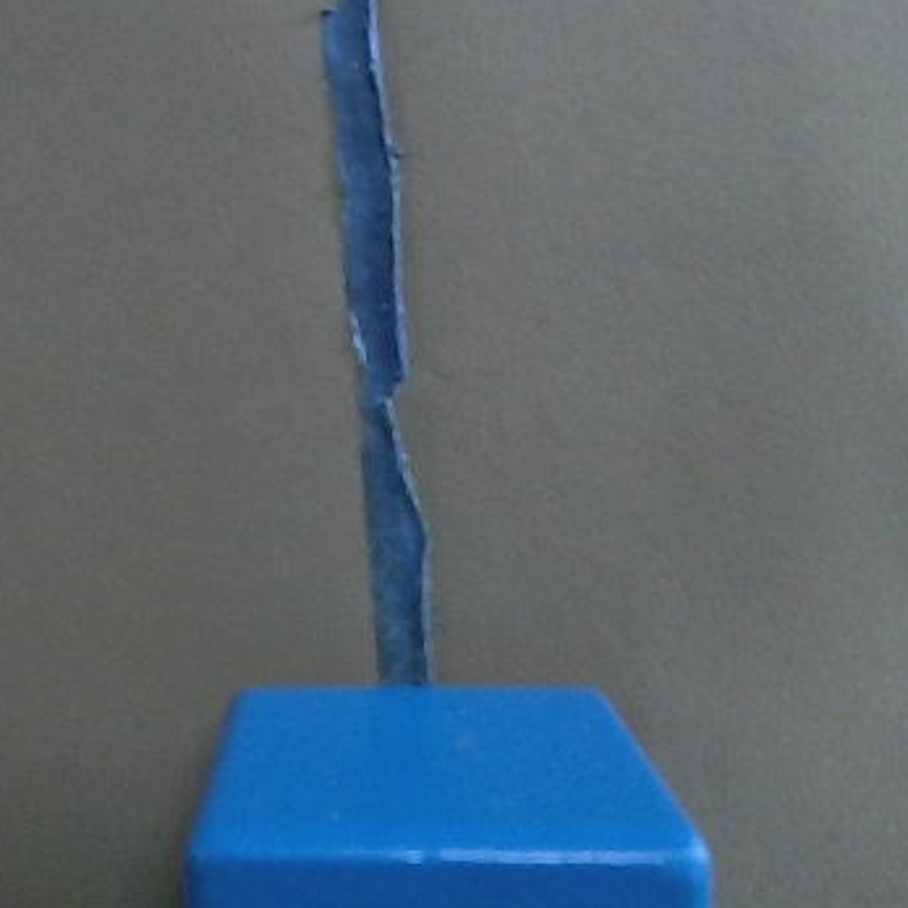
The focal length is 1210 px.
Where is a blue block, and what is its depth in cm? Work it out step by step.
Location: (378, 822)
Edges: (200, 821), (686, 821)
Span in pixels = 686 - 200 = 486 px
Actual span ≈ 4.6 cm
Distance from the camera = focal length * actual span / span in pixels = 1210 * 4.6 / 486 = 11.5 cm
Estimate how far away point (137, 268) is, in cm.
17.7
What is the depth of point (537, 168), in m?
0.17
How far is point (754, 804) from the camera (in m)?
0.17
